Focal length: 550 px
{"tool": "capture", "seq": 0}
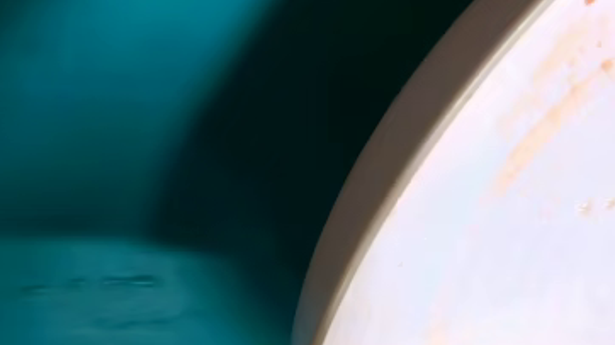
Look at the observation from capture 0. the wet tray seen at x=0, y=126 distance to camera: 83 millimetres.
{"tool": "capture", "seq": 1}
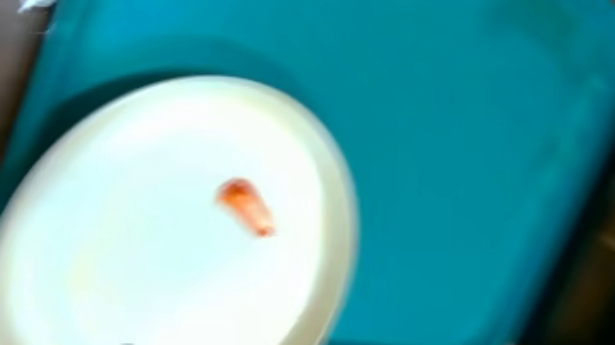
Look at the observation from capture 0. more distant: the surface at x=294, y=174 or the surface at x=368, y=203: The surface at x=294, y=174.
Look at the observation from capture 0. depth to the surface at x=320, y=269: 92 millimetres.
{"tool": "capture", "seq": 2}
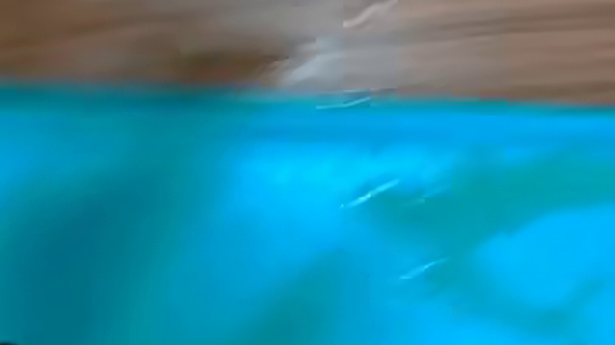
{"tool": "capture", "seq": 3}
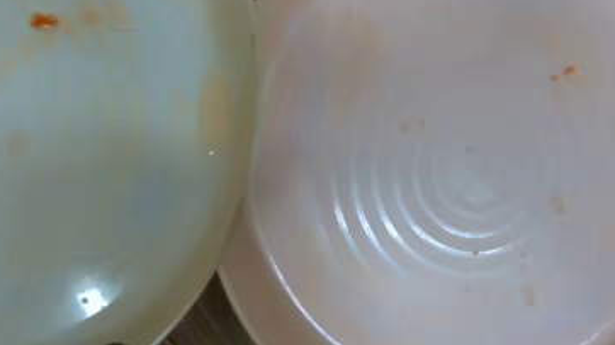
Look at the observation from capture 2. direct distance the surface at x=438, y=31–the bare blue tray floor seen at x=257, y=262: 107 millimetres.
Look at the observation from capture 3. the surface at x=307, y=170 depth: 188 millimetres.
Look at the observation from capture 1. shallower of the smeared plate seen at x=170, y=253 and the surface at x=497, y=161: The smeared plate seen at x=170, y=253.
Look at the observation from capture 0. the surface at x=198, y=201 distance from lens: 104 millimetres.
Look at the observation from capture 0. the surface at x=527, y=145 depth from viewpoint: 103 millimetres.
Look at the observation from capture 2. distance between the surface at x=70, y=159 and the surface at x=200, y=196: 45 millimetres.
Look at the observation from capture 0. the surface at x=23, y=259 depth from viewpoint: 94 millimetres.
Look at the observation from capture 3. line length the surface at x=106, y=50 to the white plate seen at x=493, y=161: 139 millimetres.
